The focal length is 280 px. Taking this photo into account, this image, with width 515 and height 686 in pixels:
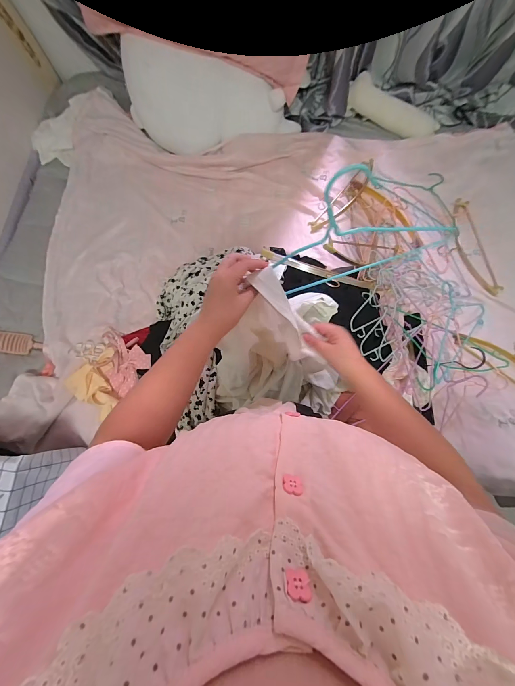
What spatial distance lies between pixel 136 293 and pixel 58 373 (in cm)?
35.6

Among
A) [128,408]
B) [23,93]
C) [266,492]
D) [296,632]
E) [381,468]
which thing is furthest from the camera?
[23,93]

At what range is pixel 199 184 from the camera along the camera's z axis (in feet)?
3.528

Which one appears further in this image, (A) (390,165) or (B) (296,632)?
(A) (390,165)

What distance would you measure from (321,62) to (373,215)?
0.590m

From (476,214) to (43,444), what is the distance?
1.611 meters

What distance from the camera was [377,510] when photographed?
196 millimetres

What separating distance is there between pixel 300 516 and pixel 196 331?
24.3cm

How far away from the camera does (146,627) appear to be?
0.124 m

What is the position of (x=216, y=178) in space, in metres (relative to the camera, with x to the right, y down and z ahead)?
(-0.162, -0.645, 1.079)

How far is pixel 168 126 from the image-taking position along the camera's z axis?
3.268 ft

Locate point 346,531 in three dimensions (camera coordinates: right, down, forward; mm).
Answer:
(60, 126, 184)

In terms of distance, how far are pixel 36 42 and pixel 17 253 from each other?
31.00 inches

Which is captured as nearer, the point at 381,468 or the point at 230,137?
the point at 381,468

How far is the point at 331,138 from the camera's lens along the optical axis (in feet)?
3.588

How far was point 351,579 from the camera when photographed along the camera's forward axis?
5.76 inches

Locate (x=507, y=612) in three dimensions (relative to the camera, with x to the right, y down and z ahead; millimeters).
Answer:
(139, 150, 152)

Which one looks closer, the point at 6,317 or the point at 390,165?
the point at 6,317

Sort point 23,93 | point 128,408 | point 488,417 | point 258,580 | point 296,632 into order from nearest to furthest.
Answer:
point 296,632 < point 258,580 < point 128,408 < point 488,417 < point 23,93

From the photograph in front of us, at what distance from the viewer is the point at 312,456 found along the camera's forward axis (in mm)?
235

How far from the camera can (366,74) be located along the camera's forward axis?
993mm

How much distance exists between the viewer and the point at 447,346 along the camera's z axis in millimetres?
872
